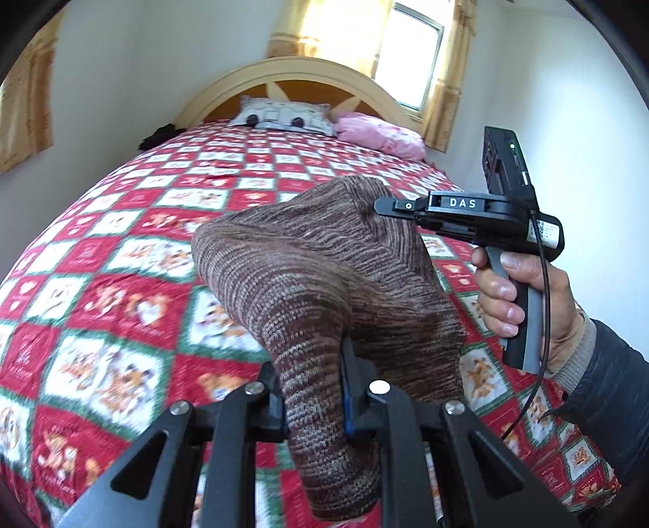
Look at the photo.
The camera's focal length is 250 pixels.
(1) I'm wondering how far the headboard near x=308, y=77 is from the quilted bed near x=122, y=252. Round it.
Solution: 66 inches.
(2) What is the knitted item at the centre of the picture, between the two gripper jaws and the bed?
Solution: It appears to be a brown knitted garment, such as a sweater.
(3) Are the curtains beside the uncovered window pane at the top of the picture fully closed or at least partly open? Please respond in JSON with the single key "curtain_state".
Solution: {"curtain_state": "partly open"}
(4) Which object, the quilted bed near x=122, y=252 or the spot at x=520, y=354, has more distance to the camera?
Solution: The quilted bed near x=122, y=252.
(5) Quick one: depth of the headboard near x=308, y=77? Round it.
Solution: 50 inches.
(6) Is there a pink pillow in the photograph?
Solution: Yes, there is a pink pillow in the photograph.
(7) From this vantage point, how far off is the spot at x=255, y=319? Round it.
Solution: 4 inches.
